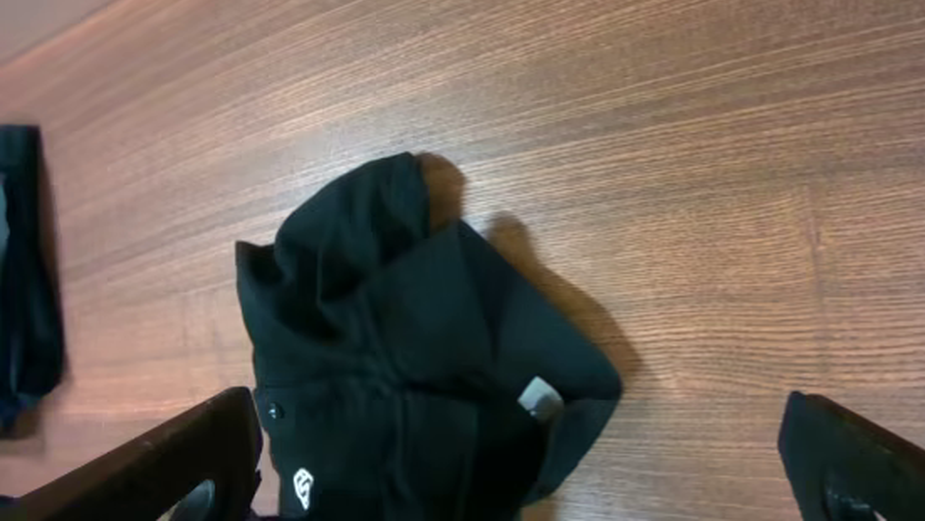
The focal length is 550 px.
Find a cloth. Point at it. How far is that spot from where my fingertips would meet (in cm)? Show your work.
Where the fingertips would meet: at (530, 417), depth ~ 9.5 cm
Cloth: at (408, 335), depth ~ 32.4 cm
Forward = object depth - fingertip depth = 32.4 - 9.5 = 22.9 cm
Right of the fingertips ~ -7.3 cm
Down from the fingertips ~ 3.5 cm
Total distance = sqrt(forward**2 + right**2 + down**2) = sqrt(22.9**2 + (-7.3)**2 + 3.5**2) = 24.3 cm
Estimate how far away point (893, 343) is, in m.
0.255
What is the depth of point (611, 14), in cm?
31.0
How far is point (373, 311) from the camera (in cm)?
32.6
